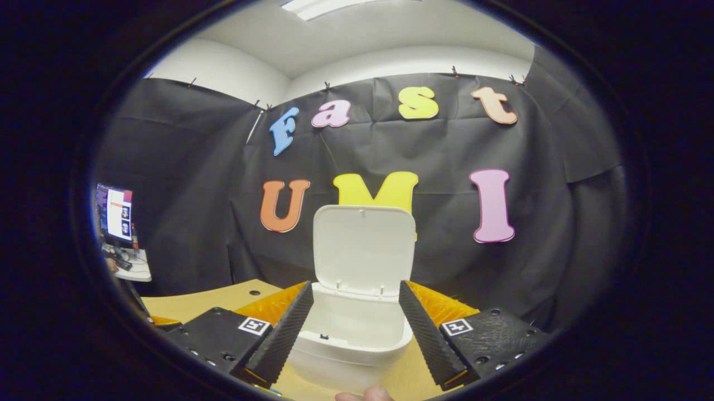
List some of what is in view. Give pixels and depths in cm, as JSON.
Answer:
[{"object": "raised lid", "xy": [363, 248], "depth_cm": 32.6}]

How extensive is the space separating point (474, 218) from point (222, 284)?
149.2cm

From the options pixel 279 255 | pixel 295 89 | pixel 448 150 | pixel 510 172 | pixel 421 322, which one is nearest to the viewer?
pixel 421 322

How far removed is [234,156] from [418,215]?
1.264 meters

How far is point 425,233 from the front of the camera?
0.614 m

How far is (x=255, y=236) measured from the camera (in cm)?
89.2

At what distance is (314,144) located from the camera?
2.832 feet

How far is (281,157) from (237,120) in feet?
2.197

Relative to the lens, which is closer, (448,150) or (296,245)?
(448,150)

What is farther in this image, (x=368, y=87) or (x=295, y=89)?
(x=295, y=89)

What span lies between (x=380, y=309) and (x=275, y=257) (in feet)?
2.332

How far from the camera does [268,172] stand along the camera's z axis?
0.949 meters

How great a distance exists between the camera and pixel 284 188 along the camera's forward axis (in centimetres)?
87.9

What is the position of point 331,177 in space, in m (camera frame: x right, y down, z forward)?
(-0.129, -0.158, 0.785)

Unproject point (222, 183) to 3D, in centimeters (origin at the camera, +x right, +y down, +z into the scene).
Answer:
(-93.0, -19.4, 92.3)

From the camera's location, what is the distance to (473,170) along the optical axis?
567 millimetres

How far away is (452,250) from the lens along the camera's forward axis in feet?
1.853

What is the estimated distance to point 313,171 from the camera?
83.0 cm
